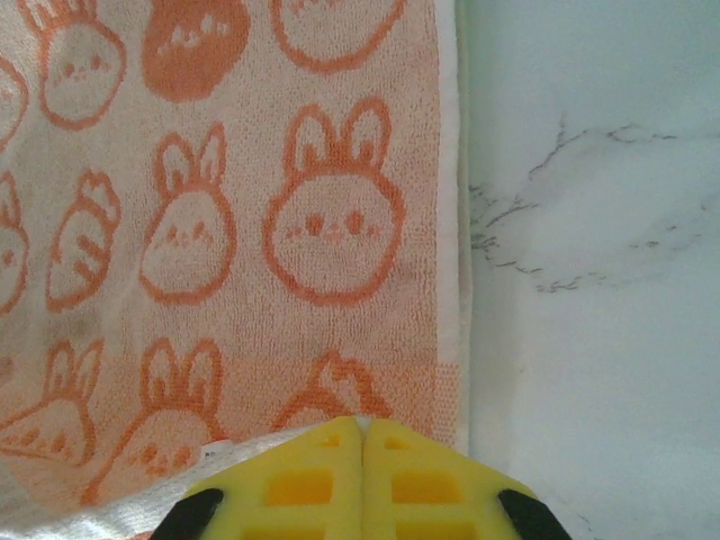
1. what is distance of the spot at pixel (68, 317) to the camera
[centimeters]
Roughly 20 cm.
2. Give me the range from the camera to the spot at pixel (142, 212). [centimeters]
Around 18 cm.
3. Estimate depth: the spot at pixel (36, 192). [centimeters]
Roughly 21 cm from the viewpoint.
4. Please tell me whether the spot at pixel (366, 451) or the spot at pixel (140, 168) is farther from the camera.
The spot at pixel (140, 168) is further away.
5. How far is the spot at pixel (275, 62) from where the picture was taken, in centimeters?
Estimated at 16 cm.
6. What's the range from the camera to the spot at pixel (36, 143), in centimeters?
Maybe 21 cm.
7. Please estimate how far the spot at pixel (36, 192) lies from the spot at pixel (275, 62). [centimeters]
Somewhere around 14 cm.
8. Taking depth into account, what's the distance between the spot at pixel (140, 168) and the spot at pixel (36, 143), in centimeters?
Roughly 7 cm.
